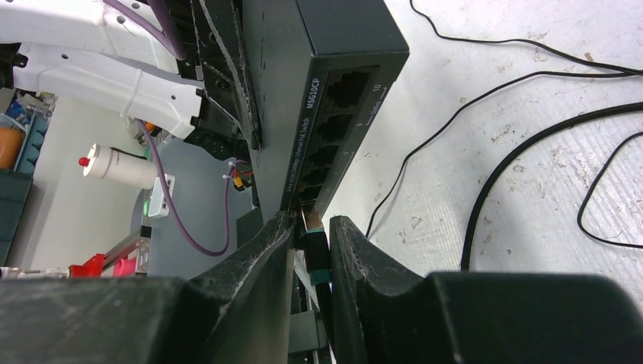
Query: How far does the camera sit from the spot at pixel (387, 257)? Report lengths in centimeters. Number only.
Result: 9.4
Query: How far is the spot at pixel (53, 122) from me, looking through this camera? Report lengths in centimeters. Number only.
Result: 223.4
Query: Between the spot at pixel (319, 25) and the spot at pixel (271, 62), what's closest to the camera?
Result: spot at pixel (319, 25)
